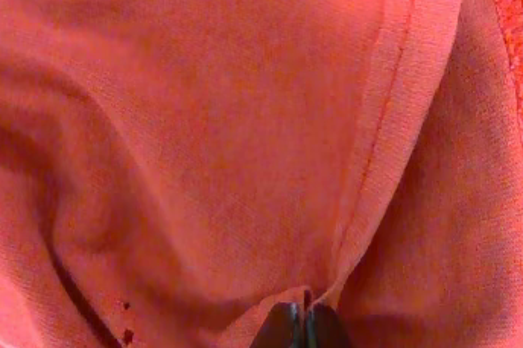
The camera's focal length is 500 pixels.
(1) how much sideways and how much vertical for the gripper to target the fabric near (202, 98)
(Unit: mm)
Solution: left: 24 millimeters / up: 33 millimeters
(2) Teleop check — nudging the hand 20 millimeters forward, would it still be short of the fabric? (yes/no)
Solution: yes
